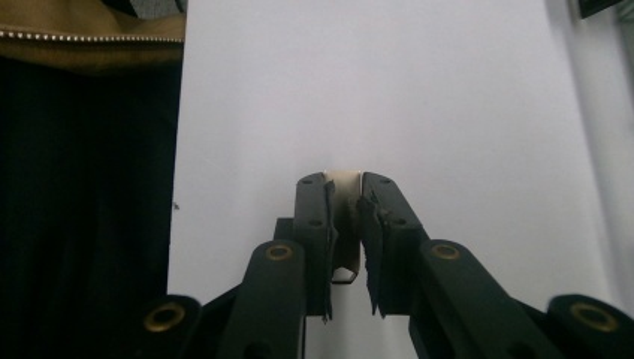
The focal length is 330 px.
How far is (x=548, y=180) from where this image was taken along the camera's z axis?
0.128m

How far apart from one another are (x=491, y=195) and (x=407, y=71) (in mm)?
62

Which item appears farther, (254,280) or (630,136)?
(630,136)

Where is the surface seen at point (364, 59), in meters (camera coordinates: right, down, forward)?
(0.021, -0.052, 0.141)

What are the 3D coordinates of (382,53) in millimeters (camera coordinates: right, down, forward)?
(29, -55, 142)

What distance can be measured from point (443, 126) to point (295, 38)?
0.075 metres

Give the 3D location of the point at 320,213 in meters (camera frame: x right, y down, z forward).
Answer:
(0.001, 0.008, 0.081)

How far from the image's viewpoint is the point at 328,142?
13.3 centimetres

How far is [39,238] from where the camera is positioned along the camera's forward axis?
5.34 inches

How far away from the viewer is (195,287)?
123mm

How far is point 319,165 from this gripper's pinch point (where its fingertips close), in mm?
24

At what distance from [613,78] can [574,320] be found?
135 millimetres

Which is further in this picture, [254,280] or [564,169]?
[564,169]

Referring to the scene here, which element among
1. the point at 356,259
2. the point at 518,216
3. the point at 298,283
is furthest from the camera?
the point at 518,216

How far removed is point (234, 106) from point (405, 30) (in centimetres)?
8.3

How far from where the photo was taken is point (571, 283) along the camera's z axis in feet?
0.392

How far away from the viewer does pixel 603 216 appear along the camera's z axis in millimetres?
124

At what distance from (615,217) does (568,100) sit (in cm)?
5.0

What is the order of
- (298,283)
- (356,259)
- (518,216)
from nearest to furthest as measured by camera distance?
(298,283) < (356,259) < (518,216)

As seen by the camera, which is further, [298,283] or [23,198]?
[23,198]

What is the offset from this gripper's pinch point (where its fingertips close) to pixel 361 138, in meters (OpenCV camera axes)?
(0.009, -0.023, 0.021)

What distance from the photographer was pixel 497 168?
12.9 centimetres

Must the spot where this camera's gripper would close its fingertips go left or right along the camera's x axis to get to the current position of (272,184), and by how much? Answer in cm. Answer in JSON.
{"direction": "left", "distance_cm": 2.6}

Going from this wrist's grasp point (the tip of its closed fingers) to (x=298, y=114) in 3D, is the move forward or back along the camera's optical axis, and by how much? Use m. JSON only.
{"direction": "forward", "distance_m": 0.024}

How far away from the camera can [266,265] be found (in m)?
0.066

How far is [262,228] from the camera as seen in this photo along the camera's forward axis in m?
0.127

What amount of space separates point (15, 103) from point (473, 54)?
196 mm
